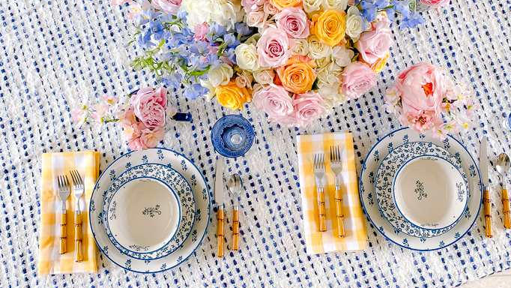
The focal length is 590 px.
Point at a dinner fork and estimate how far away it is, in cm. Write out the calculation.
Location: (78, 214)
Opposite edges: (76, 170), (79, 262)
Apparent size = sqrt((79 - 76)^2 + (262 - 170)^2) = 92 px
Real size: about 20.6 cm
Depth = focal length * real size / apparent size = 590 * 20.6 / 92 = 132.1 cm
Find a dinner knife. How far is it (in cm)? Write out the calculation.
Location: (485, 186)
Opposite edges: (483, 136), (489, 237)
Apparent size = sqrt((489 - 483)^2 + (237 - 136)^2) = 101 px
Real size: about 23.0 cm
Depth = focal length * real size / apparent size = 590 * 23.0 / 101 = 134.4 cm
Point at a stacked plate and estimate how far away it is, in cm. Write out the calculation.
Location: (149, 210)
Opposite edges: (116, 262), (183, 156)
Apparent size = sqrt((183 - 116)^2 + (262 - 156)^2) = 125 px
Real size: about 27.9 cm
Depth = focal length * real size / apparent size = 590 * 27.9 / 125 = 131.7 cm
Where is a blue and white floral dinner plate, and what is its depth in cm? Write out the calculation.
Location: (127, 166)
Opposite edges: (109, 257), (191, 163)
Apparent size = sqrt((191 - 109)^2 + (257 - 163)^2) = 125 px
Real size: about 27.9 cm
Depth = focal length * real size / apparent size = 590 * 27.9 / 125 = 131.7 cm
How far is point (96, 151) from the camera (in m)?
1.338
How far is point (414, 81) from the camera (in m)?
1.219
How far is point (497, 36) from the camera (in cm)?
140.8
